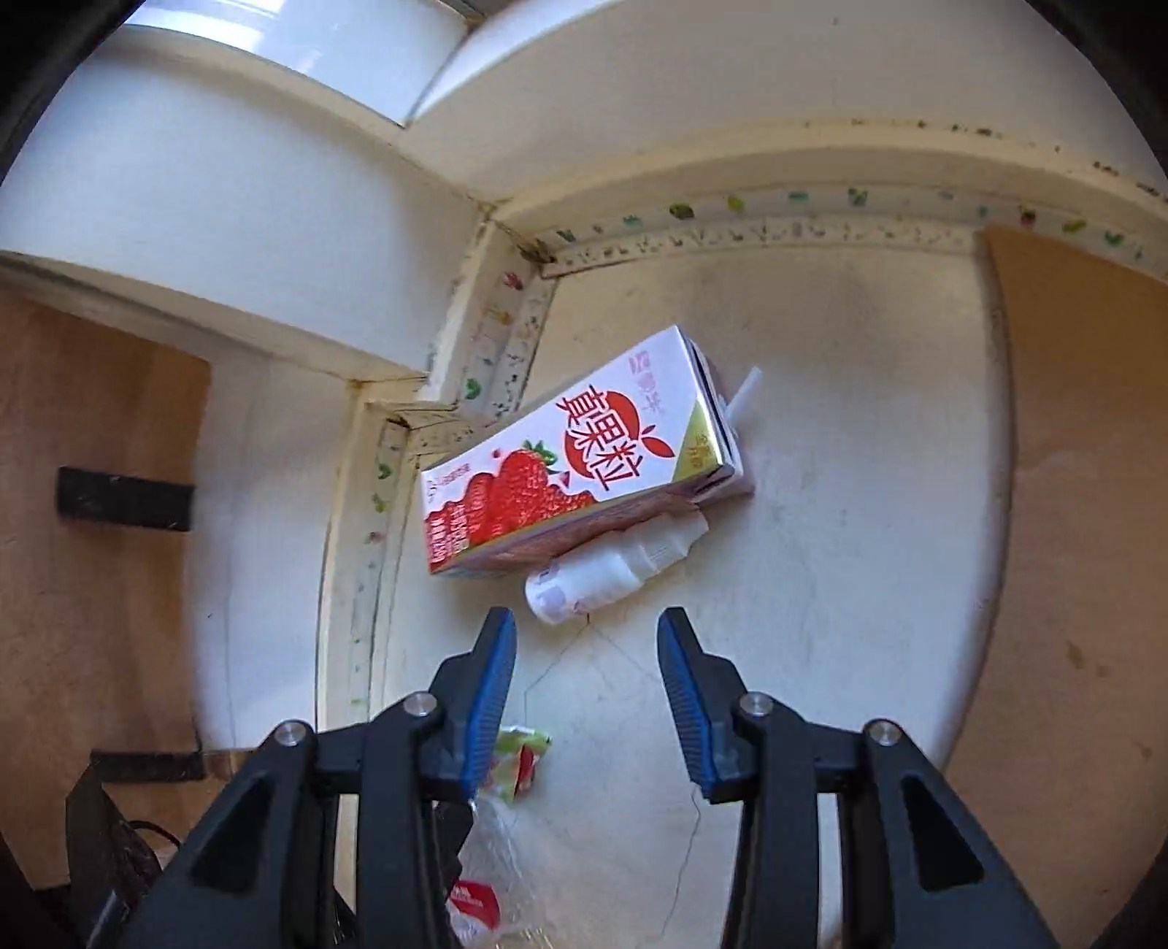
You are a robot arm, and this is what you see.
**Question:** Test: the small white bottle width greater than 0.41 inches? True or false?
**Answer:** True

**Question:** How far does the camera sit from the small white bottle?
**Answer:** Approx. 6.1 inches

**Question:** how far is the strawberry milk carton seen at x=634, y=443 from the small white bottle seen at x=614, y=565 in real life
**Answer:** Approx. 1.8 inches

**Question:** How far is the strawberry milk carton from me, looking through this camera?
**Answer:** Approx. 5.3 inches

